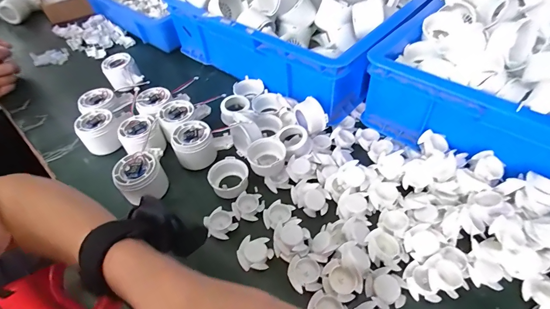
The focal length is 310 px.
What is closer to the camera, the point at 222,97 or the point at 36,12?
the point at 222,97

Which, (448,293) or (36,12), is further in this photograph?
(36,12)

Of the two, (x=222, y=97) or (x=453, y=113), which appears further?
(x=222, y=97)

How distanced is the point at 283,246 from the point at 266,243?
0.077 feet

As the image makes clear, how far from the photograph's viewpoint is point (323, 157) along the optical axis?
1.404 ft

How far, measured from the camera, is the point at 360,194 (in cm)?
38.5

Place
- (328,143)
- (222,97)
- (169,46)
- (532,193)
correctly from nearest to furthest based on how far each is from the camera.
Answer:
(532,193)
(328,143)
(222,97)
(169,46)

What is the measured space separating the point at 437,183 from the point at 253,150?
24.4cm

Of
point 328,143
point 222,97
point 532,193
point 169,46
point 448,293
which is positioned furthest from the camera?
point 169,46

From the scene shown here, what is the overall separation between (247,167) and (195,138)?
0.087 meters

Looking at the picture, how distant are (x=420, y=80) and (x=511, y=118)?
0.105m

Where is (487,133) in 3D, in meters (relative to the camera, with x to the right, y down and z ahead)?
(0.246, -0.024, 0.355)

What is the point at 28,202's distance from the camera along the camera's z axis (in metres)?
0.260

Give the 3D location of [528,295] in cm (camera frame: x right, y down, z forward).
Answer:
(25.0, 13.8, 30.2)

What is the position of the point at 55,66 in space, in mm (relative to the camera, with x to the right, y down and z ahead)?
(-488, -197, 682)

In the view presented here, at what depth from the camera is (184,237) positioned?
0.894ft

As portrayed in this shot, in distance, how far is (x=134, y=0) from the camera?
71.8 cm

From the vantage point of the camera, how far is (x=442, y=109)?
378 millimetres

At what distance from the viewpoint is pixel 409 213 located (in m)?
0.372

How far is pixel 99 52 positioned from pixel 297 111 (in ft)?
1.677

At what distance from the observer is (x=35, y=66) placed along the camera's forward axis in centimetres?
67.3

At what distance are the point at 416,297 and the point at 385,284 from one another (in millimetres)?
32

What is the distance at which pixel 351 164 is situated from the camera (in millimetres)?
402
